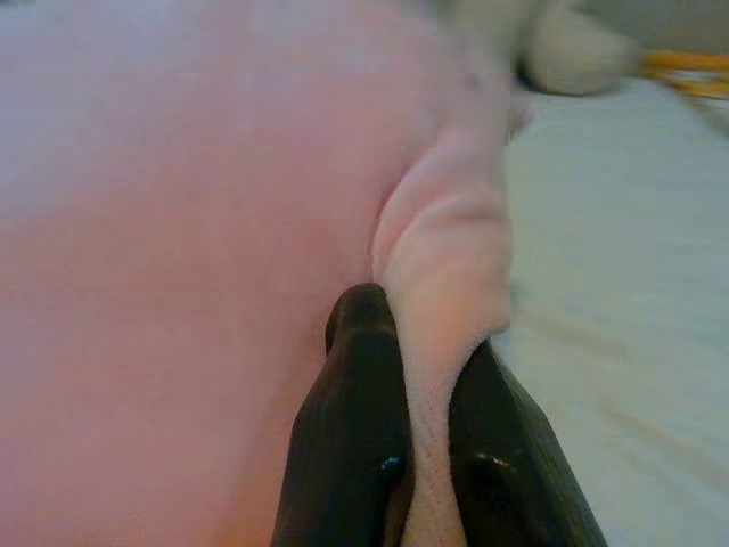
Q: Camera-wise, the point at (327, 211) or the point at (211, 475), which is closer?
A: point at (211, 475)
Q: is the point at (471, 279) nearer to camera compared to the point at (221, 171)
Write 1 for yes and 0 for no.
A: 1
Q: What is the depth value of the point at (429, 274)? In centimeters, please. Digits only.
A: 8.2
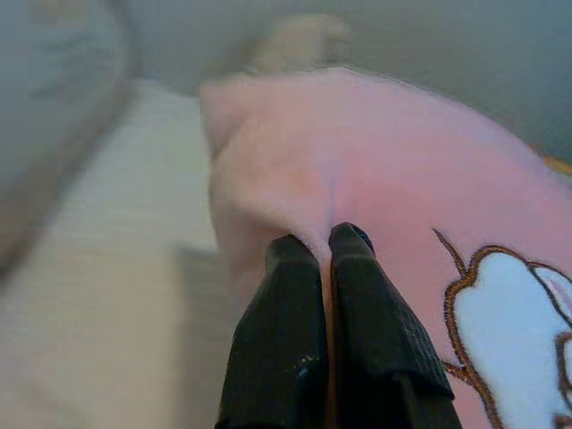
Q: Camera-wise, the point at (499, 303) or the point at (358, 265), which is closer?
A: point at (358, 265)
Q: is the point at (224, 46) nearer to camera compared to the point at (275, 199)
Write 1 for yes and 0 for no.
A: 0
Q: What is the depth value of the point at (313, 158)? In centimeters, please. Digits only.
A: 12.9
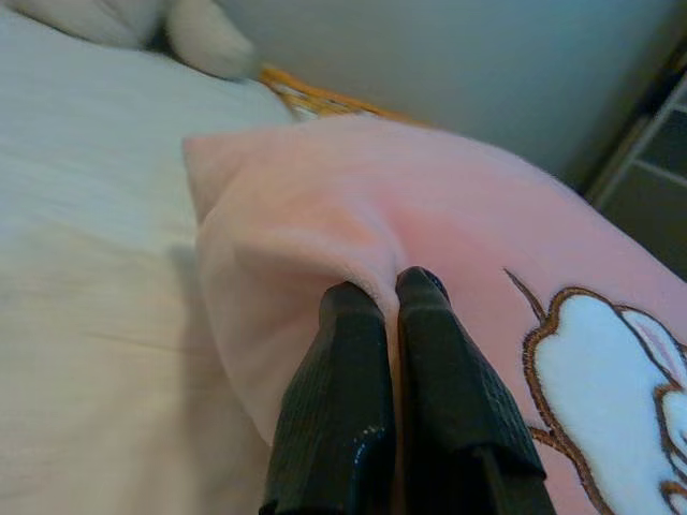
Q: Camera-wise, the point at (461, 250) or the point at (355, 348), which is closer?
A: point at (355, 348)
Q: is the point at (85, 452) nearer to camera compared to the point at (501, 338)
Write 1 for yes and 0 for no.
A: 0
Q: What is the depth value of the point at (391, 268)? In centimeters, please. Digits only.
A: 9.8
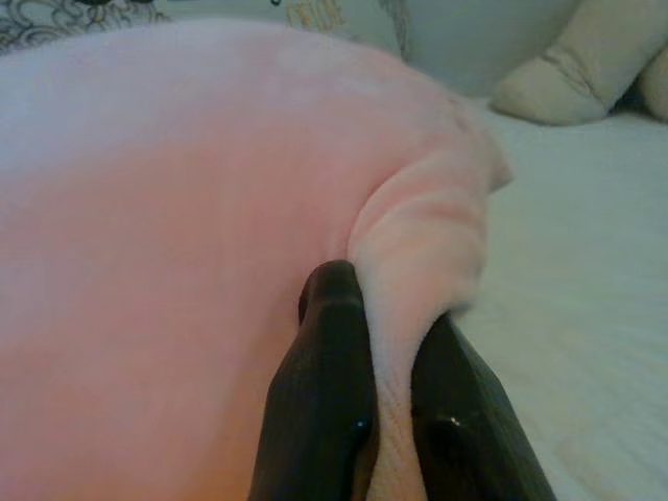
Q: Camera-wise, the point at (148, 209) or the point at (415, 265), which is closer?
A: point at (415, 265)
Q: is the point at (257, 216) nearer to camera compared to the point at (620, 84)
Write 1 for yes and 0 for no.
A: 1
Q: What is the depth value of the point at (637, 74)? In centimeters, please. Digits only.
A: 84.2
